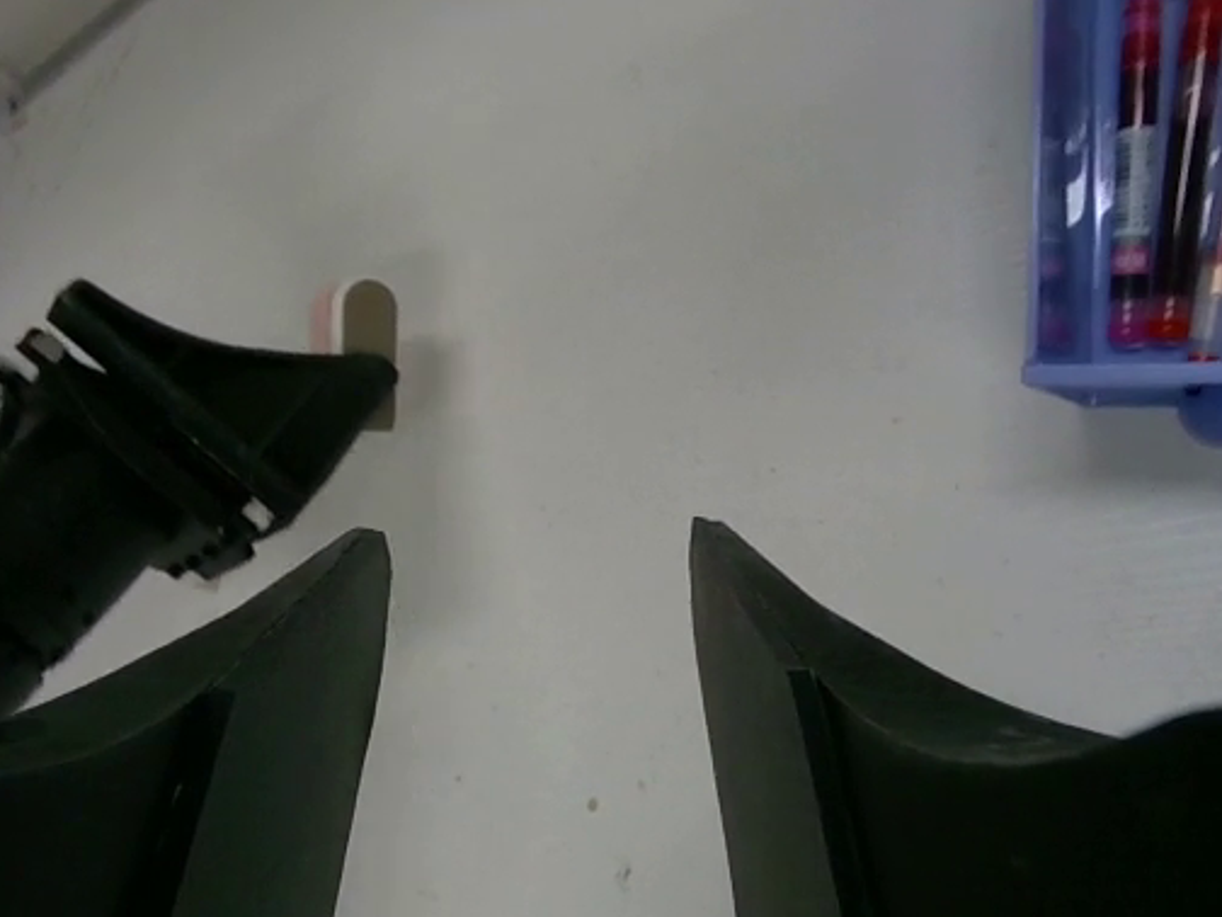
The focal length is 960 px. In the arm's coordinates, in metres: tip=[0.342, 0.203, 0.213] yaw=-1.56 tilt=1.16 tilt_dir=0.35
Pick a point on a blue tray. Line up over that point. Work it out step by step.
Blue tray: at (1186, 379)
Spot straight below the gripper: (932, 560)
Offset right in the picture ≈ 0.078 m
Offset up in the picture ≈ 0.034 m
Picture right, in the arm's axes = (cos(yaw), sin(yaw)) = (cos(-1.56), sin(-1.56)) = (0.011, -1.000)
Picture up, in the arm's axes = (-sin(yaw), cos(yaw)) = (1.000, 0.011)
Move = offset right × picture right + offset up × picture up = 0.078 × (0.011, -1.000) + 0.034 × (1.000, 0.011) = (0.035, -0.078) m
New position = tip + move = (0.342, 0.203) + (0.035, -0.078) = (0.377, 0.125) m
Distance to move = √(0.035² + (-0.078)²) = 0.085 m
Lined up before moving (within 0.02 m)? 0.085 ≥ 0.02, so no
